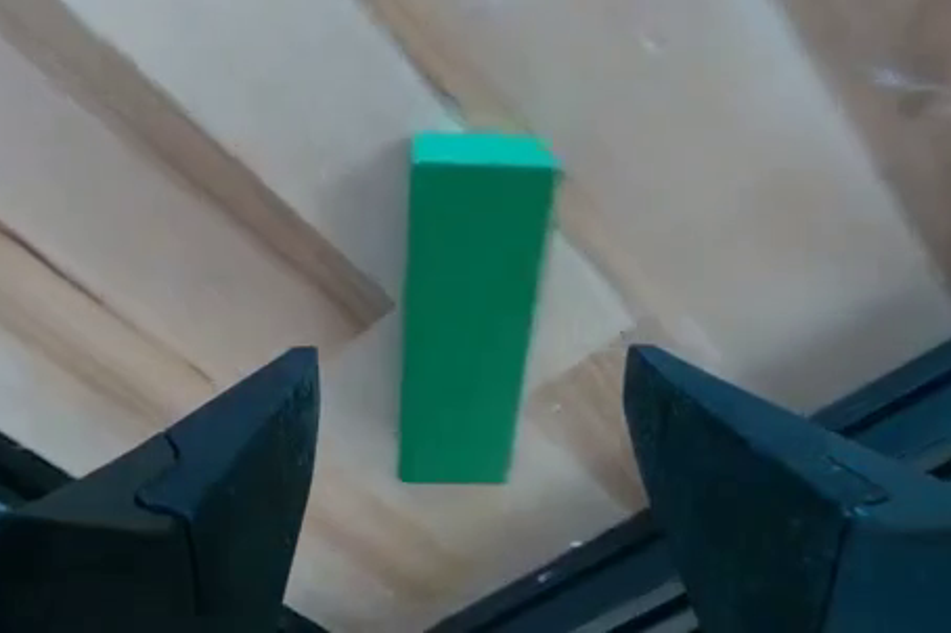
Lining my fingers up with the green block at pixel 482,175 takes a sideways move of 0.1cm right.
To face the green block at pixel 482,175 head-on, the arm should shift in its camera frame up.
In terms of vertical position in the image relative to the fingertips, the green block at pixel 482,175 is further up.
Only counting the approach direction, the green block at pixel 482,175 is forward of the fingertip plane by 2.1cm.
